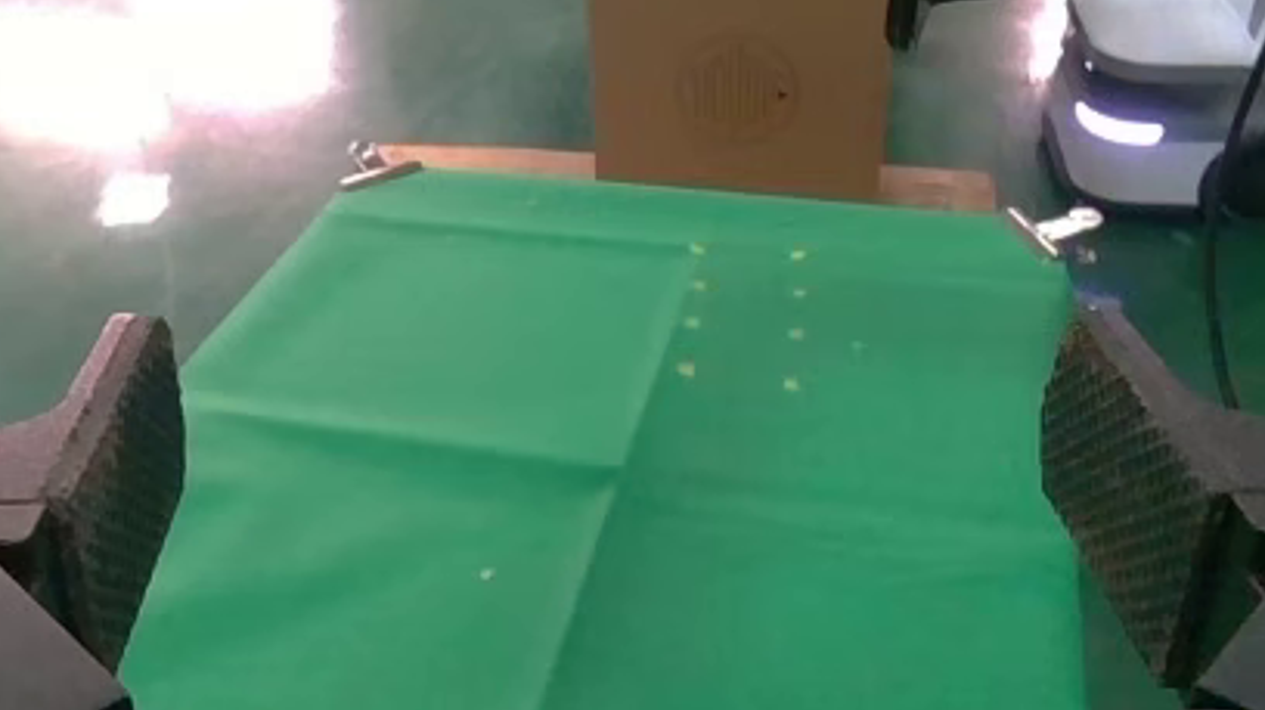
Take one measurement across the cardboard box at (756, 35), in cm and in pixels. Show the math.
Physical size ≈ 41.4 cm
Edge pixels: (589, 22), (886, 45)
Apparent size = √((886 - 589)² + (45 - 22)²) = 298 px
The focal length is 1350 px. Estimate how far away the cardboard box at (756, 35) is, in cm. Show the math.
Distance from the camera = focal length × physical size / apparent size = 1350 × 41.4 / 298 = 187.6 cm
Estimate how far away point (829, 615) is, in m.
0.75
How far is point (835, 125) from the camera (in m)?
1.96
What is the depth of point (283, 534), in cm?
81.0
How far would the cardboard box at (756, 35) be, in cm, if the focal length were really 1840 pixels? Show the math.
Distance from the camera = focal length × physical size / apparent size = 1840 × 41.4 / 298 = 255.6 cm
